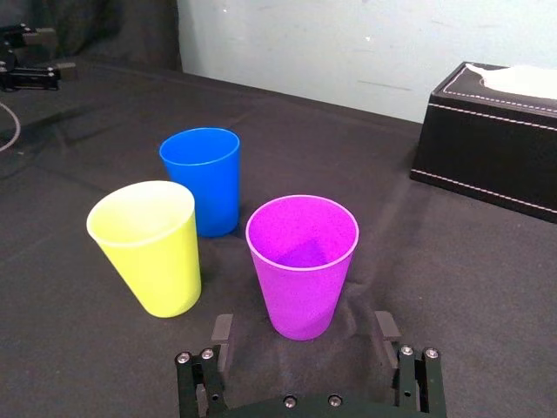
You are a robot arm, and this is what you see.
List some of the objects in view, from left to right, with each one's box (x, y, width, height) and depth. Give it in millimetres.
- yellow plastic cup: [86, 181, 115, 137]; 248 mm
- blue plastic cup: [159, 128, 81, 109]; 314 mm
- purple plastic cup: [246, 195, 113, 145]; 241 mm
- black tissue box: [410, 63, 147, 160]; 316 mm

